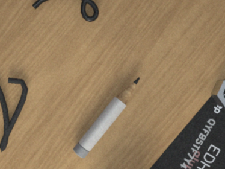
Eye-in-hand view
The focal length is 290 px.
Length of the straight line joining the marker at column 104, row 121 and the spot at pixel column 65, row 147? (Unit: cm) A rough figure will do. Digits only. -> 5
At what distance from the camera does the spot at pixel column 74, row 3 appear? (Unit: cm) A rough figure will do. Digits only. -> 28
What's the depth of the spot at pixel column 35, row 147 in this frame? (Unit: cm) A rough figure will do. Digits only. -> 28
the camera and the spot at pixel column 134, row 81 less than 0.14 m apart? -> No.
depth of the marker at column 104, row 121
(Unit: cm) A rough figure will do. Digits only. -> 27
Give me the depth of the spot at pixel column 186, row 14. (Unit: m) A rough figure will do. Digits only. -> 0.29
